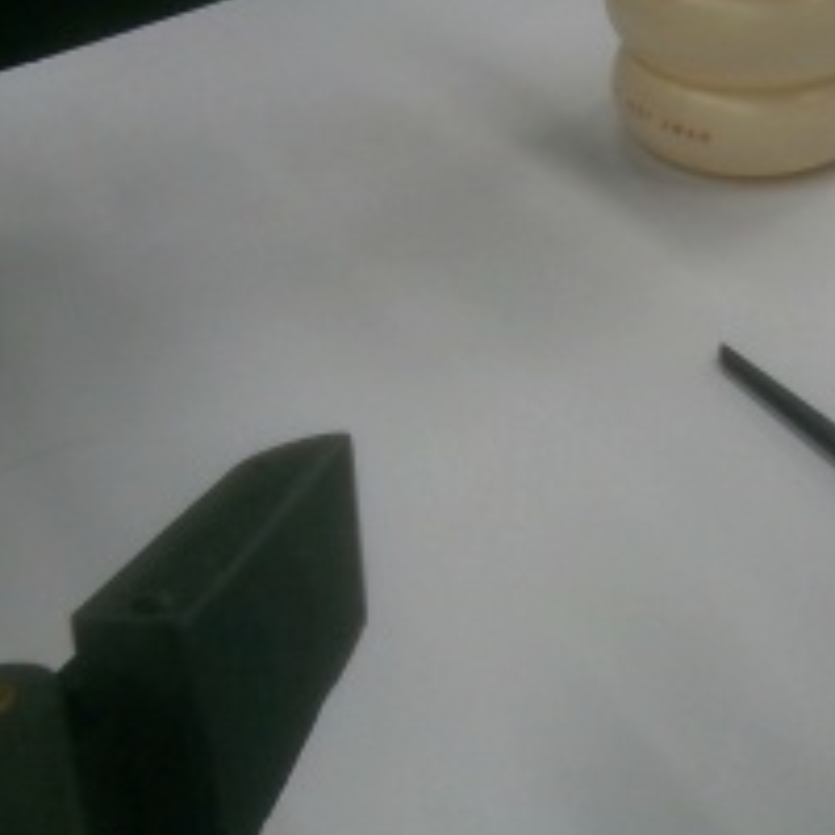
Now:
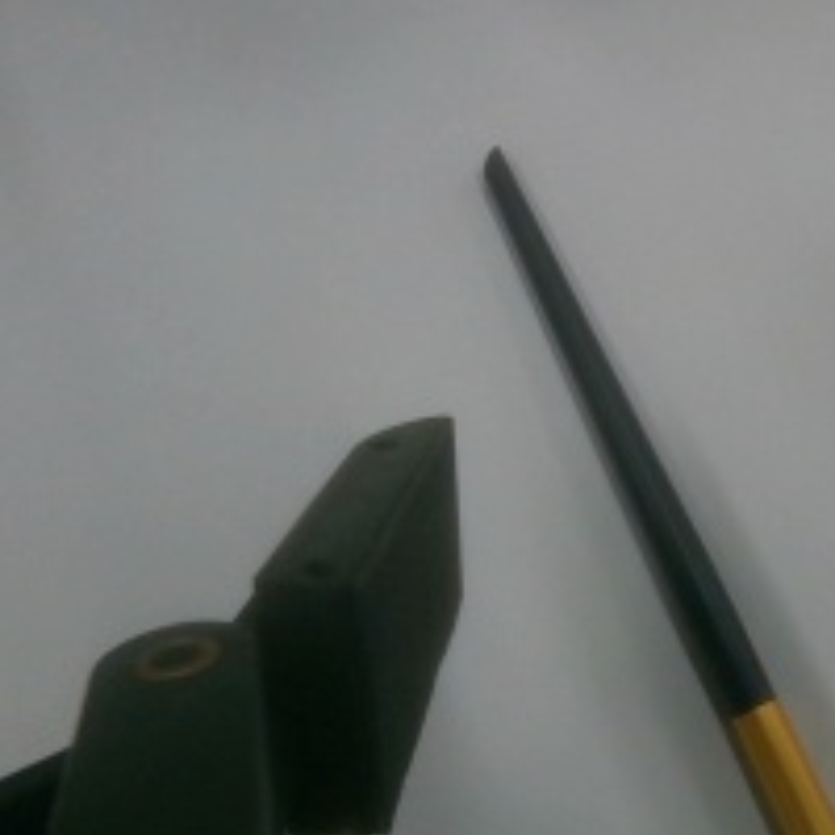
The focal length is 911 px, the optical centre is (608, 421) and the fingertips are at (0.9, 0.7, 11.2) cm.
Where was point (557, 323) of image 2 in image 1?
[820, 437]
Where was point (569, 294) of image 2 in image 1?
[822, 417]
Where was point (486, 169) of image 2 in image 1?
[720, 356]
